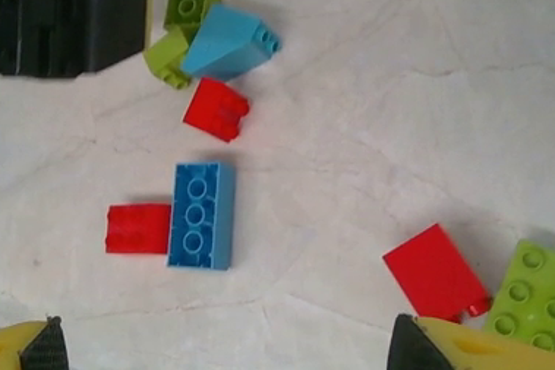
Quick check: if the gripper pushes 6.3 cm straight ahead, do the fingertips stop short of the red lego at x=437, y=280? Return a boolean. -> True
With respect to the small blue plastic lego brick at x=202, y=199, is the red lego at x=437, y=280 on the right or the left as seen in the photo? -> Right
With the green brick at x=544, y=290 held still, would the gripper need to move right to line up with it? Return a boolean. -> True
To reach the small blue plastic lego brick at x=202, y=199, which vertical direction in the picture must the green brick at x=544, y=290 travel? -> Up
